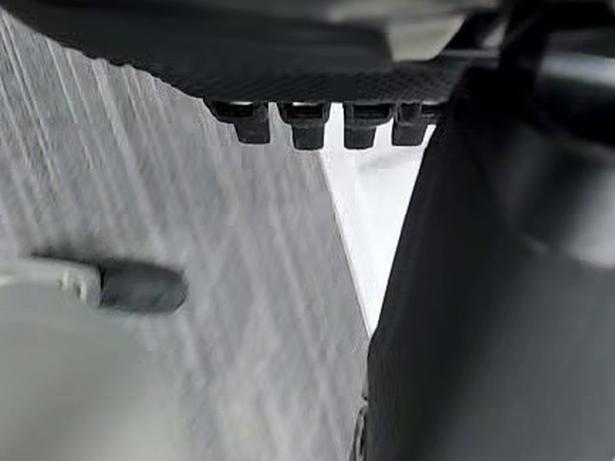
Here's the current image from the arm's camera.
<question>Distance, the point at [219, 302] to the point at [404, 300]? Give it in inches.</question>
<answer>22.8 inches</answer>
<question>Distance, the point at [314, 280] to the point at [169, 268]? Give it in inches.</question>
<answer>8.9 inches</answer>
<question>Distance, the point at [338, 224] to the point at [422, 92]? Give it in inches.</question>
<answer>25.2 inches</answer>
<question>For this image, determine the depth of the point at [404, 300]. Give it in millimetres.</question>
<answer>61 millimetres</answer>
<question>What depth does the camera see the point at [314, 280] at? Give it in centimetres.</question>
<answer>69.0 centimetres</answer>
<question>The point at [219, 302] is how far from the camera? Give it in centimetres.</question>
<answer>61.6 centimetres</answer>
